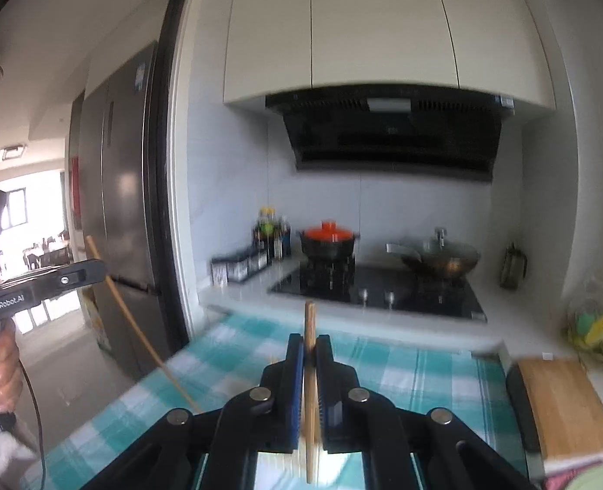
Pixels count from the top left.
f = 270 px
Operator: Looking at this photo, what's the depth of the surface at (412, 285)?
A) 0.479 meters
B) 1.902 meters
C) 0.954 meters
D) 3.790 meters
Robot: C
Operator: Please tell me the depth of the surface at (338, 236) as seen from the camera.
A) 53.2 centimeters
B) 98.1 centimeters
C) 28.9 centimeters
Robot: B
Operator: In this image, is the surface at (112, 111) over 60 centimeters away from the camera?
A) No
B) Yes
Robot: B
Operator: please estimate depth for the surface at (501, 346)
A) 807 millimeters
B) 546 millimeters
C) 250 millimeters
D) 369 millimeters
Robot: B
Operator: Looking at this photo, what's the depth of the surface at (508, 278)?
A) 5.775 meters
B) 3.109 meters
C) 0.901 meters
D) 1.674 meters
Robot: C
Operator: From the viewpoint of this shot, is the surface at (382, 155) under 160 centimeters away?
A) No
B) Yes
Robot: B
